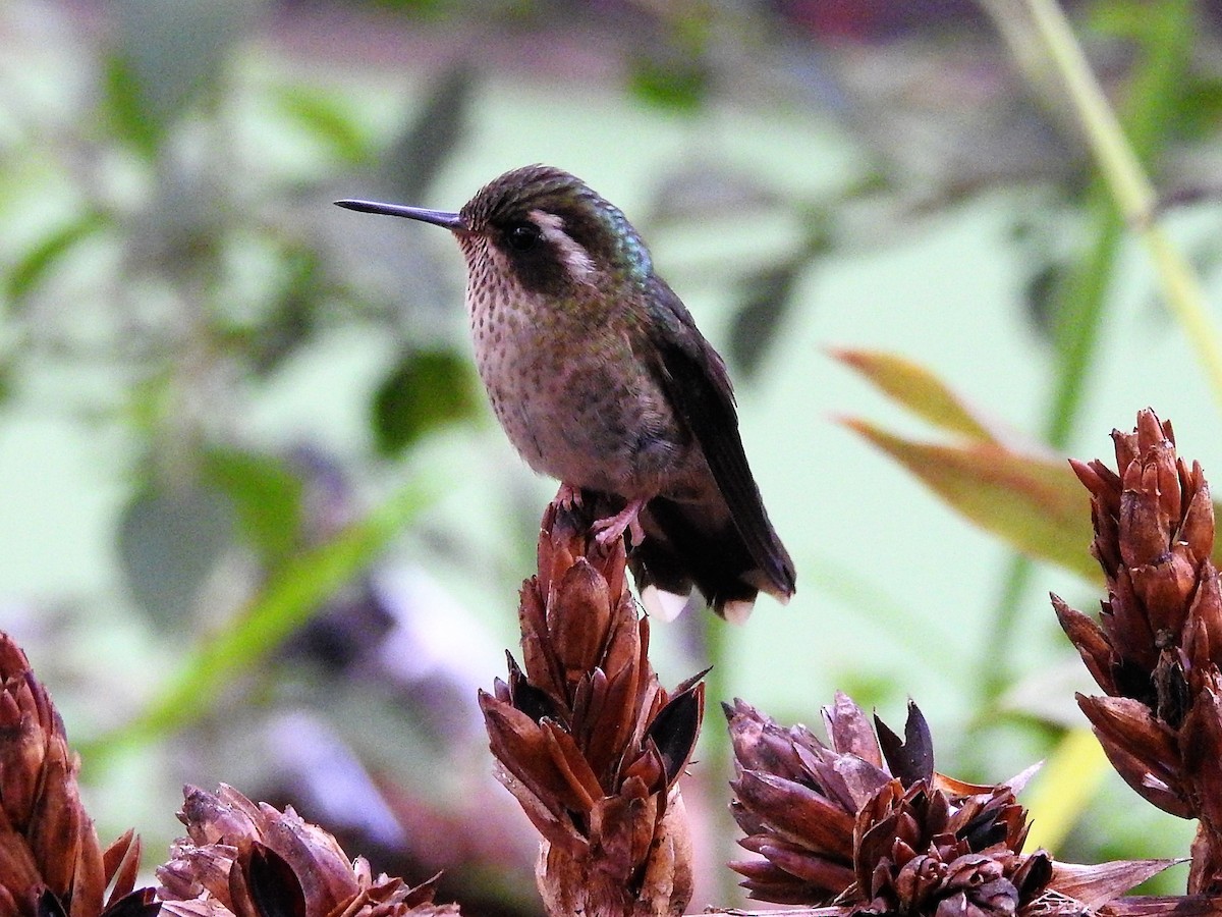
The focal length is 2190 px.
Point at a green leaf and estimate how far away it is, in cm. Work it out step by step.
Location: (267, 622)
Endpoints: (96, 760), (435, 487)
Apparent size = √((435 − 96)² + (760 − 487)²) = 435 px
Physical size ≈ 8.3 cm
Depth = focal length × physical size ÷ apparent size = 2190 × 8.3 ÷ 435 = 41.8 cm
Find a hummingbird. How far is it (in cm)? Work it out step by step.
Location: (610, 385)
Endpoints: (485, 187), (750, 612)
Apparent size = √((750 − 485)² + (612 − 187)²) = 501 px
Physical size ≈ 7.1 cm
Depth = focal length × physical size ÷ apparent size = 2190 × 7.1 ÷ 501 = 31.0 cm
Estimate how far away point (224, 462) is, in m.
0.484
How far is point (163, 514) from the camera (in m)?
0.457
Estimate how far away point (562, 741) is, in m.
0.204
